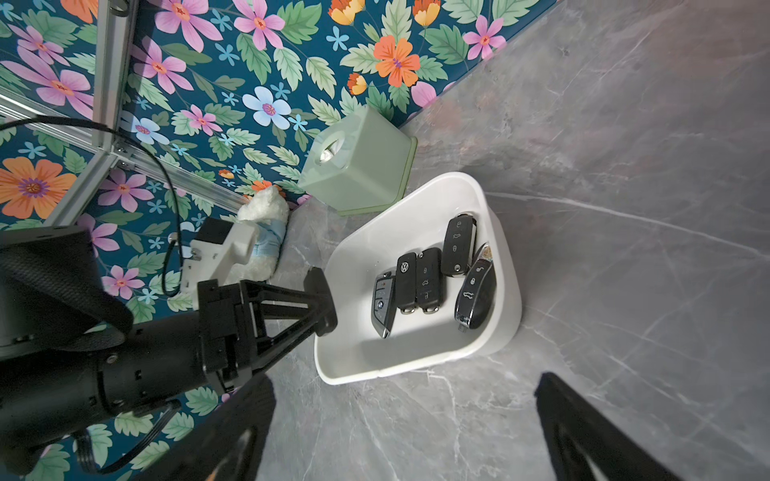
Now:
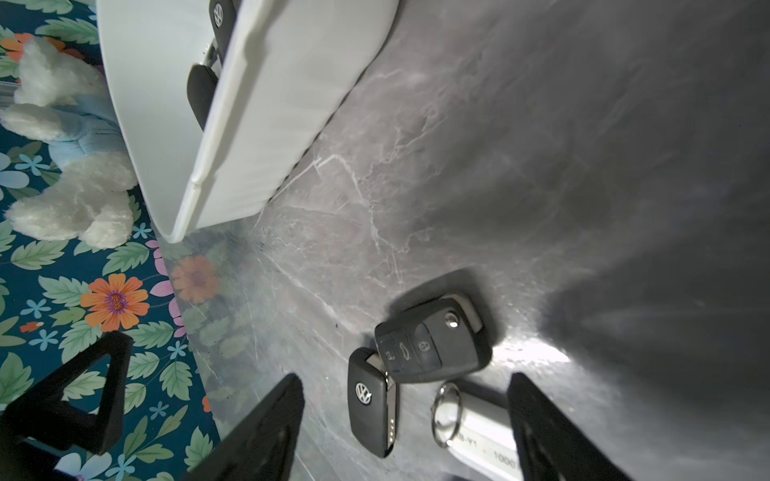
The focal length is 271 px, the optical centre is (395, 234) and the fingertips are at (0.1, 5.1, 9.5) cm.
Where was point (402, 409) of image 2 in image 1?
out of view
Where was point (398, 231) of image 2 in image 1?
[474, 457]
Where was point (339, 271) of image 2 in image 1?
[418, 456]
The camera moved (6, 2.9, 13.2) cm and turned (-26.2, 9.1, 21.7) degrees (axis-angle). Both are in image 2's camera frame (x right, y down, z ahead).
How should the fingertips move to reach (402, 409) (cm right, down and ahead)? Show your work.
Match in image 1: out of view, so can't triangulate
Estimated depth ≈ 16.9 cm
Right of the camera ≈ 0.4 cm
Down from the camera ≈ 10.2 cm
From the fingertips = (right, down, depth) - fingertips = (0.4, 10.2, 16.9) - (0.1, 5.1, 9.5) = (0.3, 5.1, 7.4) cm
Would closing now pinch that exact spot? no
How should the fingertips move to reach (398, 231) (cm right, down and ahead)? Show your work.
Match in image 1: (474, 457)
Lens distortion: small
Without the rotation = (474, 457) rotated by (26.2, -9.1, -21.7) degrees = (458, 270)
Parallax in x = 458 - 398 = 60 px
Pixels from centre = 458 - 395 = 63 px
Depth = (focal length × move right - pixels from centre × move ahead) / parallax = (271 × 6 - 63 × 13.2) / 60 = (1626 - 831.6) / 60 = 794.4 / 60 = 13.2 cm
Right of the camera = (x - centre x) × depth / focal length = (398 - 395) × 13.2 / 271 = 0.1 cm
Down from the camera = (y - centre y) × depth / focal length = (231 - 234) × 13.2 / 271 = -0.1 cm
From the fingertips = (right, down, depth) - fingertips = (0.1, -0.1, 13.2) - (0.1, 5.1, 9.5) = (0.0, -5.2, 3.7) cm
Would closing now pinch that exact spot? no
